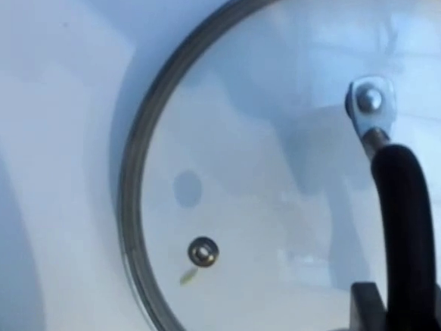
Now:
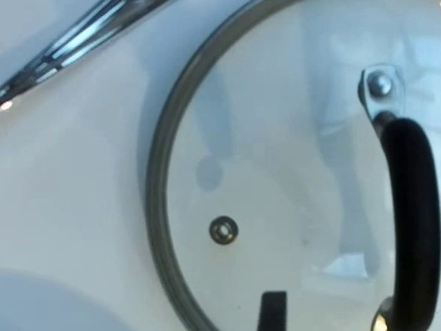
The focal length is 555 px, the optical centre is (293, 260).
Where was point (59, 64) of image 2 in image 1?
out of view
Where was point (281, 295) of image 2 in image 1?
moved
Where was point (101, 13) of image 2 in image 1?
out of view
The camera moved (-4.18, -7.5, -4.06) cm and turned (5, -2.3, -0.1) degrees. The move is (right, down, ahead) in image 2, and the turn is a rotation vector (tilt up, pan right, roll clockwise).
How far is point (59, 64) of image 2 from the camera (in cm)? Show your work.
Match in image 1: out of view, so can't triangulate
Estimated depth ≈ 19.1 cm
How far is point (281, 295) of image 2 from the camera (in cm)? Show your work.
Match in image 1: it moved, so can't triangulate
Estimated depth ≈ 15.8 cm
